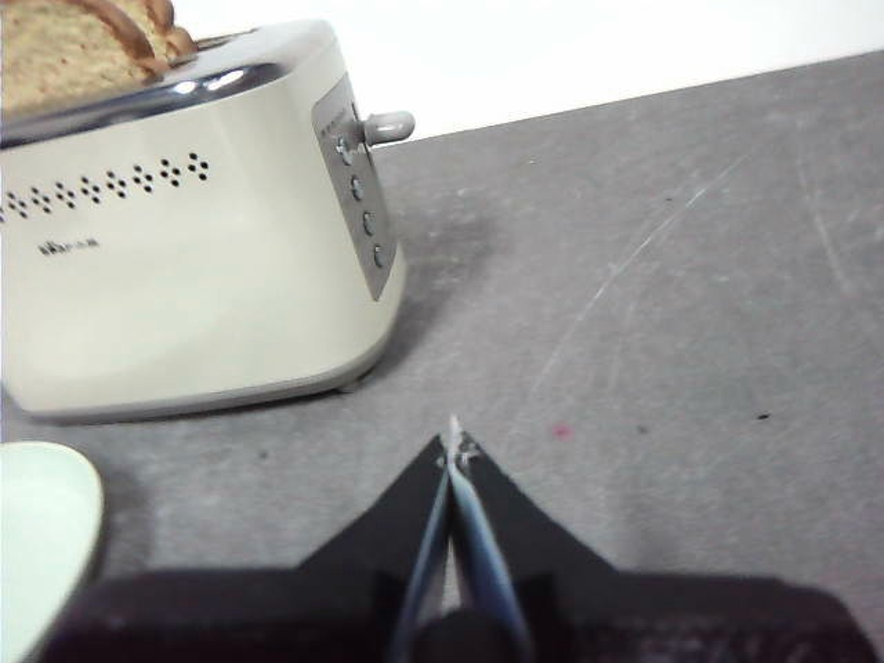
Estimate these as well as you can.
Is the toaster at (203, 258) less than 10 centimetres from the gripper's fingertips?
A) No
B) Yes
A) No
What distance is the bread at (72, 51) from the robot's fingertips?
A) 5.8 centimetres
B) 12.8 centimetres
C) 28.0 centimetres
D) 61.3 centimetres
C) 28.0 centimetres
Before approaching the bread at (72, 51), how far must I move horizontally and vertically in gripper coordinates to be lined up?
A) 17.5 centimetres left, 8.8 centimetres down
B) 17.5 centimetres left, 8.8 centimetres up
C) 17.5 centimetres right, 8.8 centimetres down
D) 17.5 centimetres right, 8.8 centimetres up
B) 17.5 centimetres left, 8.8 centimetres up
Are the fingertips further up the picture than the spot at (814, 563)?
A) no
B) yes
B) yes
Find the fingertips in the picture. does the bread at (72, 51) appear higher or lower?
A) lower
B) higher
B) higher
